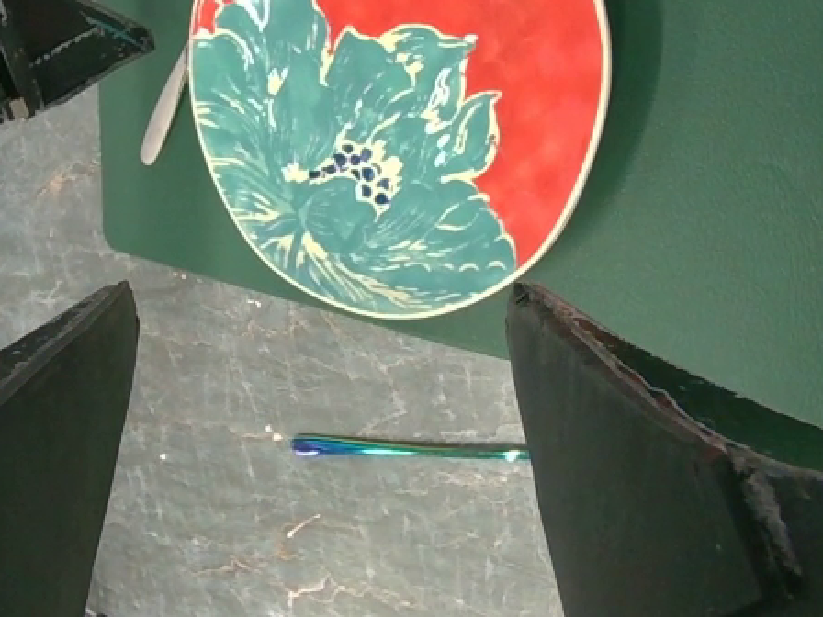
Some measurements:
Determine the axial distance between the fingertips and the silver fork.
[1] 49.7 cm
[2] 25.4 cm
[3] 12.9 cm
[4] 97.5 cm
2
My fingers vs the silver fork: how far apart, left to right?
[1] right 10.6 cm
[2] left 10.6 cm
2
